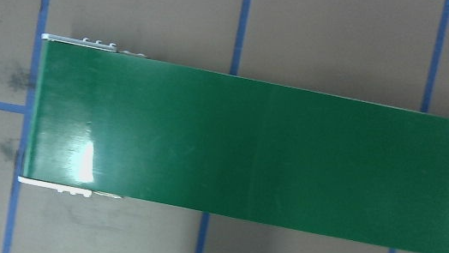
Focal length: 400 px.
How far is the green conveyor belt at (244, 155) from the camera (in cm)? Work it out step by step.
True size ≈ 14.6 cm
Endpoints: (234, 216), (257, 82)
Size in pixels = √((257 - 234)² + (216 - 82)²) = 136 px
Depth = focal length × true size / size in pixels = 400 × 14.6 / 136 = 42.9 cm
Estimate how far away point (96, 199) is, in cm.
50.1
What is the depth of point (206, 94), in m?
0.422
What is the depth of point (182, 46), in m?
0.488
